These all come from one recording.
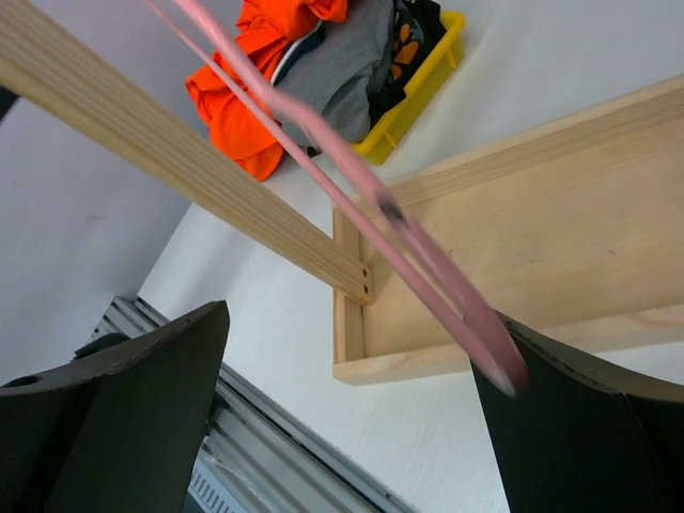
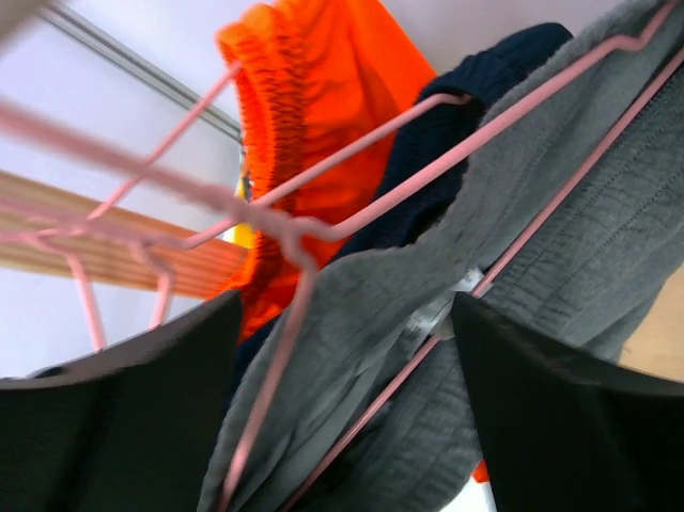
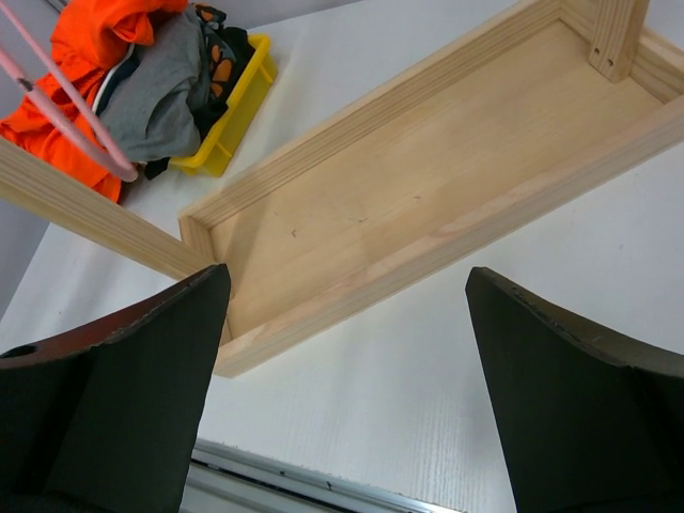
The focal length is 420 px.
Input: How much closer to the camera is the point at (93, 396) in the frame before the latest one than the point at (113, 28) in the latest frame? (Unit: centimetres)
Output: 43 cm
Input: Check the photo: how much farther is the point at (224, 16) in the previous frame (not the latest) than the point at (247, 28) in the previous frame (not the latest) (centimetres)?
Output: 34 cm
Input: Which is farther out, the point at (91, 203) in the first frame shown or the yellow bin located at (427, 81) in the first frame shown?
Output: the point at (91, 203) in the first frame shown
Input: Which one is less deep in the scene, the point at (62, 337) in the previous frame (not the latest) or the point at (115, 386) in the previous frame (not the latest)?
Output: the point at (115, 386) in the previous frame (not the latest)
